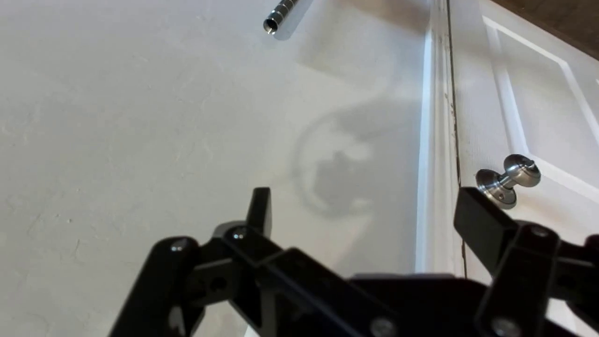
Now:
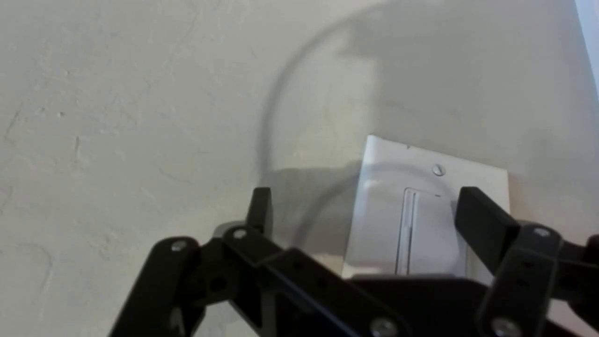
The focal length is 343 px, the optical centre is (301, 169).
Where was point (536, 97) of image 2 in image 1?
[381, 247]
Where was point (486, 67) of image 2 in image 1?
[355, 222]
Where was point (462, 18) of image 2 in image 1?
[348, 185]
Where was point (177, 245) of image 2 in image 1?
on the gripper
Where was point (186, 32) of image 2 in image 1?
[166, 170]
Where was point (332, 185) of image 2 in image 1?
hidden
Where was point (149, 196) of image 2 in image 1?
[122, 288]
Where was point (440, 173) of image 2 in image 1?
hidden
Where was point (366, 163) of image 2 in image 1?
hidden
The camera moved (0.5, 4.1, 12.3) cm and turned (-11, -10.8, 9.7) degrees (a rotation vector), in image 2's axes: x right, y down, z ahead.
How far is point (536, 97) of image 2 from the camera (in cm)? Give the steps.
Match in image 1: (381, 247)
Lens distortion: small
With the camera's turn undone = (381, 247) rotated by (11, 10.8, -9.7) degrees = (458, 162)
Parallax in x = 458 − 536 = -78 px
Pixels from centre = 458 − 301 = 157 px
Depth = (focal length × move right − pixels from centre × move ahead) / parallax = (343 × 0.5 − 157 × 12.3) / (-78) = (171.5 − 1931.1) / (-78) = -1759.6 / (-78) = 22.6 cm
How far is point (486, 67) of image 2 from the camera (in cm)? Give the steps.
Match in image 1: (355, 222)
Lens distortion: small
With the camera's turn undone = (355, 222) rotated by (11, 10.8, -9.7) degrees = (426, 141)
Parallax in y = 141 − 67 = 74 px
Pixels from centre = 141 − 169 = -28 px
Depth = (focal length × move down − pixels from centre × move ahead) / parallax = (343 × 4.1 − (-28) × 12.3) / 74 = (1406.3 − (-344.4)) / 74 = 1750.7 / 74 = 23.7 cm
